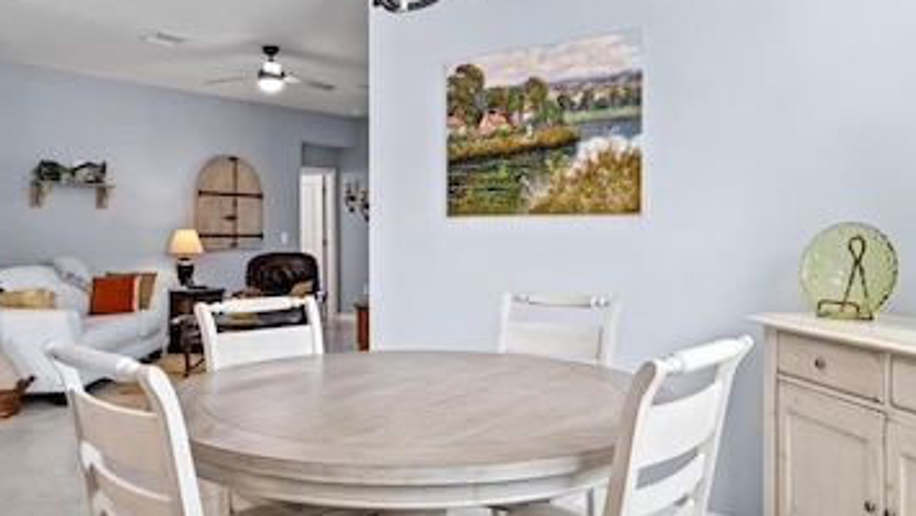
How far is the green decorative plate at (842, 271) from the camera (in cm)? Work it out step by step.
Opposite edges: (797, 271), (898, 271)
True span ~ 29.5 cm
Span in pixels = 898 - 797 = 101 px
Focal length ~ 780 px
Distance = focal length * true span / span in pixels = 780 * 29.5 / 101 = 227.8 cm
